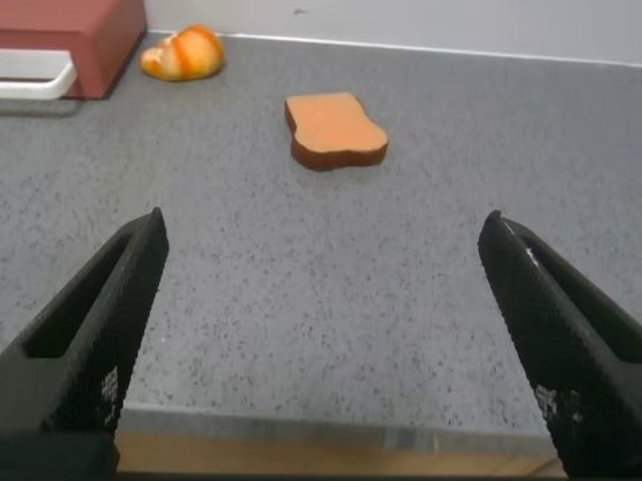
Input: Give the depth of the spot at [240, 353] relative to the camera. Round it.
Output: Around 25 cm.
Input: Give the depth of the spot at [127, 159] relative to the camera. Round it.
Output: Around 36 cm.
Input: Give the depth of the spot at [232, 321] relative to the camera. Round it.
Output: Around 26 cm.
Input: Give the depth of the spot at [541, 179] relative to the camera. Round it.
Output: Around 39 cm.
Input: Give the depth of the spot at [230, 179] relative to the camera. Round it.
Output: Around 36 cm.
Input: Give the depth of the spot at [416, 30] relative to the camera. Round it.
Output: Around 56 cm.
